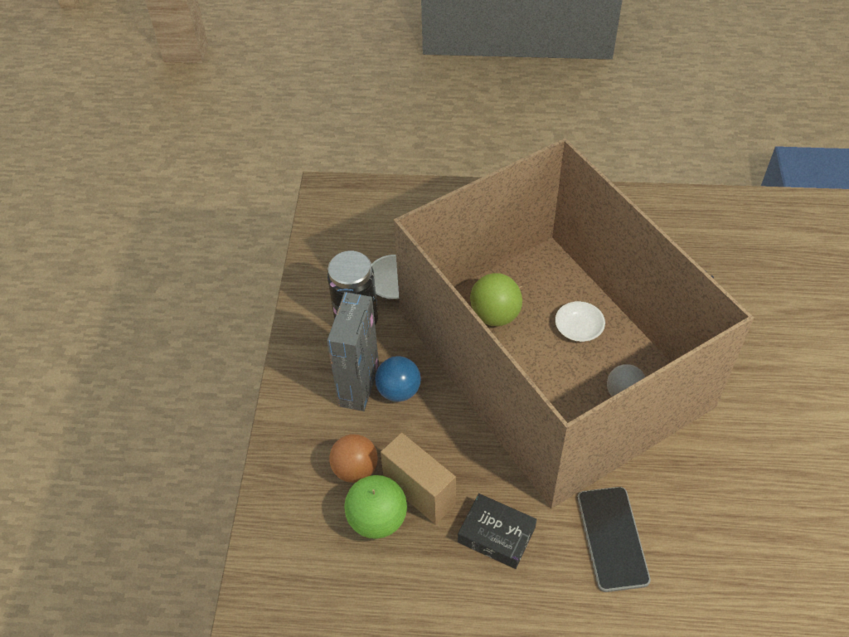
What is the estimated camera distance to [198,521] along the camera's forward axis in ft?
7.223

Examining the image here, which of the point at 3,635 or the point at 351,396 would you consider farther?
the point at 3,635

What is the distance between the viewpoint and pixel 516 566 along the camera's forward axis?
1.262 meters

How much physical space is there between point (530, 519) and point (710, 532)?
0.246 m

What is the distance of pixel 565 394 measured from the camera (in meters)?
1.428

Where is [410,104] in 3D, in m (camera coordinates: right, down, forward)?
(-0.043, -0.675, 3.035)

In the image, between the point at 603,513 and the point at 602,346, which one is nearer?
the point at 603,513

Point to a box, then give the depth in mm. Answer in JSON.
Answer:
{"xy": [353, 351], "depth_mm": 1297}

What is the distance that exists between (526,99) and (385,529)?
6.747 ft

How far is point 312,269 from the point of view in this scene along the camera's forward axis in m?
1.585

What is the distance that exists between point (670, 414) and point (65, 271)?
1900 mm

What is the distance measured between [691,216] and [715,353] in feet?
1.475

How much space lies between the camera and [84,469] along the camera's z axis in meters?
2.288

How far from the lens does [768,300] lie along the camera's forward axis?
5.011 ft

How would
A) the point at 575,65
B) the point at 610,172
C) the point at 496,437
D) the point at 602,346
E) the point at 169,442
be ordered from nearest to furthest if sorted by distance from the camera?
the point at 496,437 < the point at 602,346 < the point at 169,442 < the point at 610,172 < the point at 575,65

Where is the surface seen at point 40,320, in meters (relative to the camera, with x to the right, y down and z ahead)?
(-1.020, 0.005, 2.555)

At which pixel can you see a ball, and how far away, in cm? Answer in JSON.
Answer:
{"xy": [353, 458], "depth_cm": 130.5}

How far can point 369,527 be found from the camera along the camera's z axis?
1.252 m

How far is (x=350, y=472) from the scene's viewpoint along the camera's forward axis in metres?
1.308
